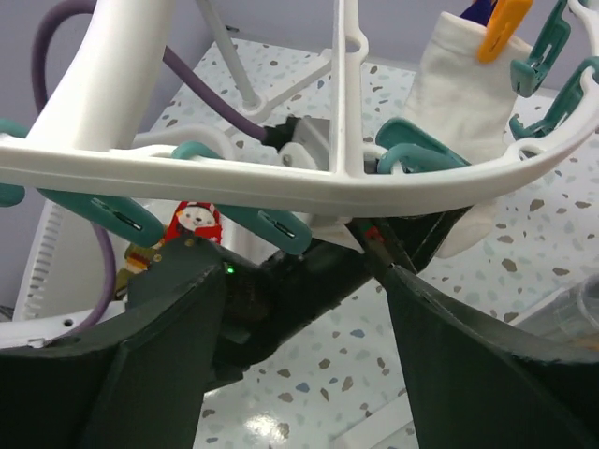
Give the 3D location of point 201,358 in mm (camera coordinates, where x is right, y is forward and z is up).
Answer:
(-35, 120, -42)

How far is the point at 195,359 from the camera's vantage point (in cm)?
11.3

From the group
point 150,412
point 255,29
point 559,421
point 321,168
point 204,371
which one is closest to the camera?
point 559,421

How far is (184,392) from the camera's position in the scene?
105mm

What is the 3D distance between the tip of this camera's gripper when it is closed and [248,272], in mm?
71

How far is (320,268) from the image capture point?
0.778 ft

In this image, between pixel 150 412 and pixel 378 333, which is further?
pixel 378 333

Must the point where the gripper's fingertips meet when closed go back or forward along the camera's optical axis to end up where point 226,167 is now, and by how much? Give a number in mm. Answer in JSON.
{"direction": "back", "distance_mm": 32}

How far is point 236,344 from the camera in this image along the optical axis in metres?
0.24

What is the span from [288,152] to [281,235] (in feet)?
0.13

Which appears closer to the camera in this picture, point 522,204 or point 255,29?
point 522,204

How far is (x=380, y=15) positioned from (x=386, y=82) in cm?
11.2

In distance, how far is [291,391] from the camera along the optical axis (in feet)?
1.61

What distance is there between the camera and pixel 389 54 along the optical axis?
0.69 m

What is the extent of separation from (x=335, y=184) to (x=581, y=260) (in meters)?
0.51

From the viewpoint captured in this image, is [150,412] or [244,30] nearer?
[150,412]

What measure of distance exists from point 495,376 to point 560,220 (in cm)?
54.7

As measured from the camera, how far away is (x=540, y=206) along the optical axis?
1.710 feet

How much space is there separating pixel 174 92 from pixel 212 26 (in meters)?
0.30

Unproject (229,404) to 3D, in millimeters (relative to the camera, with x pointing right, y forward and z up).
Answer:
(-106, 501, -239)

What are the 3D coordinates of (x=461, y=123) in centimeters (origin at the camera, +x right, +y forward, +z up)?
(10.2, 24.2, 7.1)

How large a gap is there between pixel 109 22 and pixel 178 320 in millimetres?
118

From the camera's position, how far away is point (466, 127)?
0.24m

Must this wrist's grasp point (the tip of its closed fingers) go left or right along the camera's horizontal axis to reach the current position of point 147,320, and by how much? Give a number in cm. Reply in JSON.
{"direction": "left", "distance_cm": 3.7}

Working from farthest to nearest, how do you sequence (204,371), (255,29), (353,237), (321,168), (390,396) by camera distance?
(255,29)
(390,396)
(353,237)
(321,168)
(204,371)

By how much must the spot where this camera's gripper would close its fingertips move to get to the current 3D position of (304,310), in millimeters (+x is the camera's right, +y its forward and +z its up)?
(0, 96, -35)

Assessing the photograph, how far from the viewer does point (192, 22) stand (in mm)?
792
